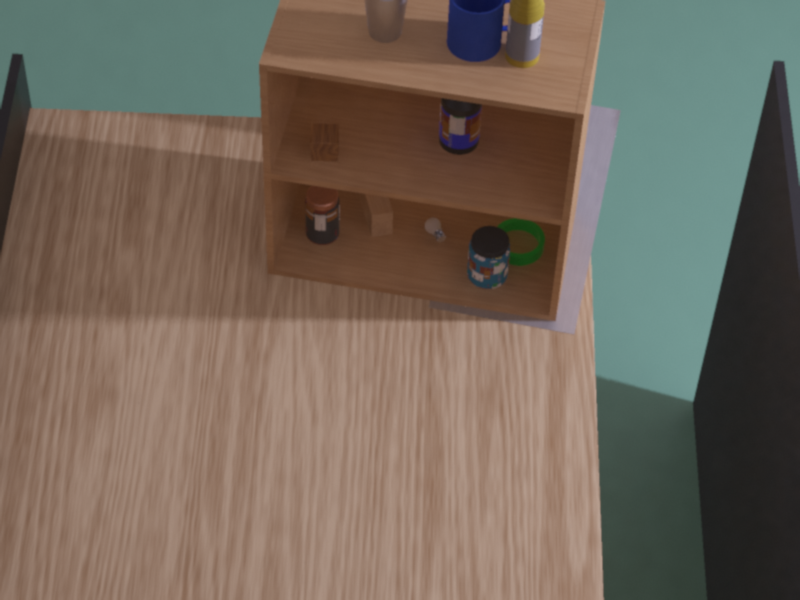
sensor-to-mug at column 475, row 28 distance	3.2 m
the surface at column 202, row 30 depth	5.3 m
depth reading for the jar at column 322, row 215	3.6 m
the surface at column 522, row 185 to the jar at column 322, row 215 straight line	0.4 m
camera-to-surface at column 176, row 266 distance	3.7 m
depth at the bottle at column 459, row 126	3.4 m
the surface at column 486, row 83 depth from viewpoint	3.2 m
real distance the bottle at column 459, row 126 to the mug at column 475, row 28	0.3 m
